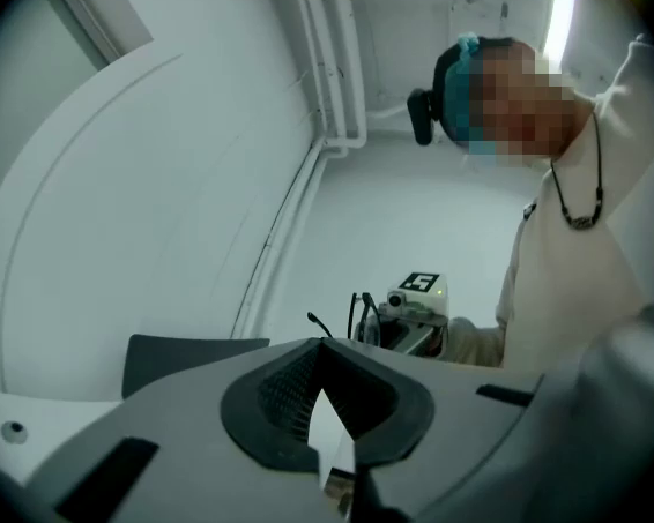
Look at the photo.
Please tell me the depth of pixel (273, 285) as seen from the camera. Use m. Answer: 1.108
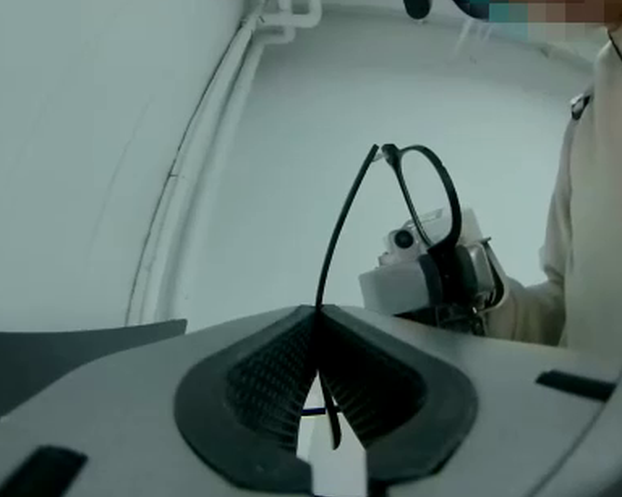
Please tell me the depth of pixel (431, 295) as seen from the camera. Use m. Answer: 0.106
